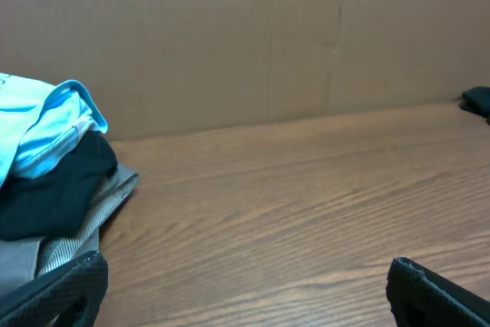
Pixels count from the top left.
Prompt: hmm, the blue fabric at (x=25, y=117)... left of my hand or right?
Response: left

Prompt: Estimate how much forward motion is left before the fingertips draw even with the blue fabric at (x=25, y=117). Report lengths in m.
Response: about 0.220 m

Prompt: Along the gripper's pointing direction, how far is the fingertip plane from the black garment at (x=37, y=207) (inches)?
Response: about 5.8 in

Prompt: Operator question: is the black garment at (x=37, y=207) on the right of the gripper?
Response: no

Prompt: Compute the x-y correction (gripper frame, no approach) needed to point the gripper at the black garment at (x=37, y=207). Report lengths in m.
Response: left by 0.191 m, down by 0.080 m

